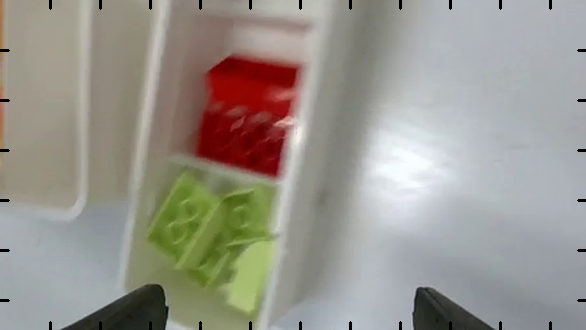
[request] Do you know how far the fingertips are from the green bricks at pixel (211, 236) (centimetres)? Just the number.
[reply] 17.8
